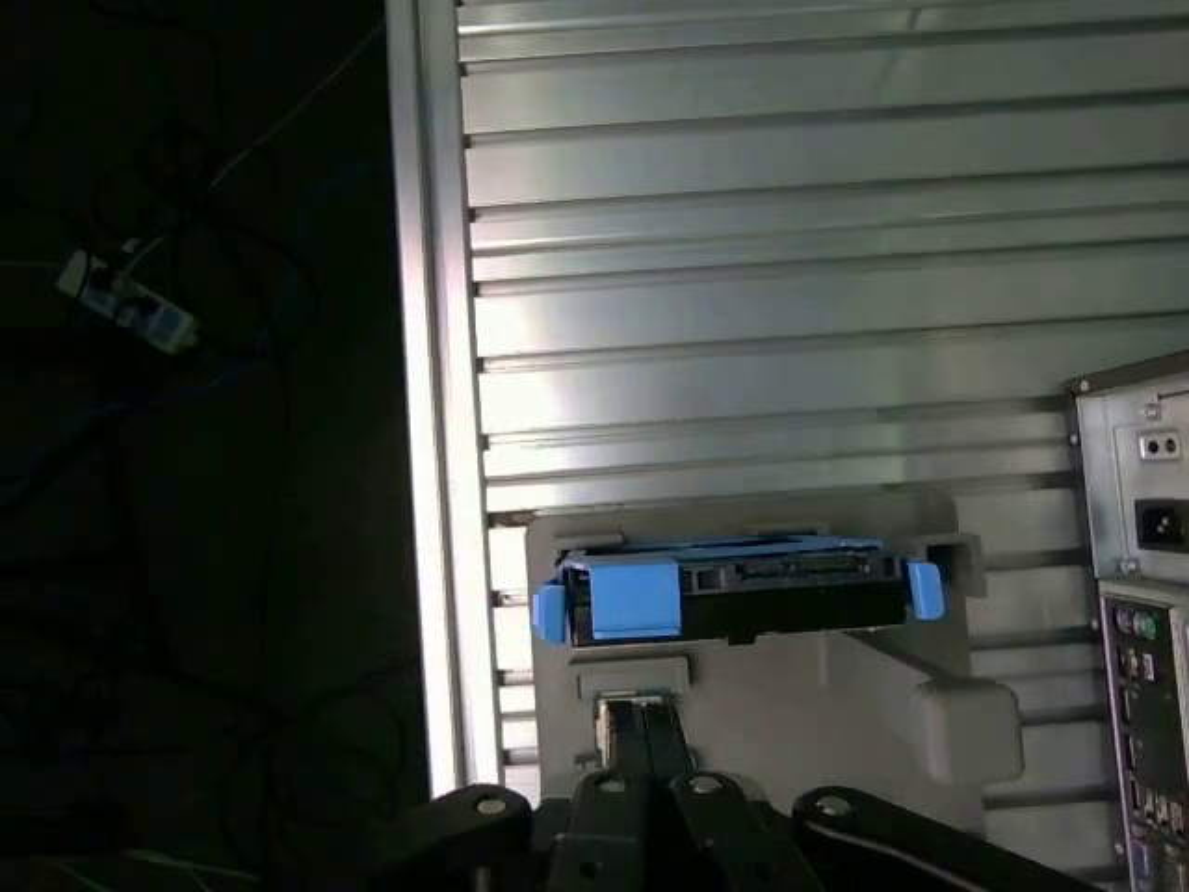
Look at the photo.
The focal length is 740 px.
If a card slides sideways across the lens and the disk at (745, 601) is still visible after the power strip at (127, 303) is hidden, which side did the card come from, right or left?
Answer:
Left.
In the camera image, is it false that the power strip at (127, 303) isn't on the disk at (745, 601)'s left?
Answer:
Yes.
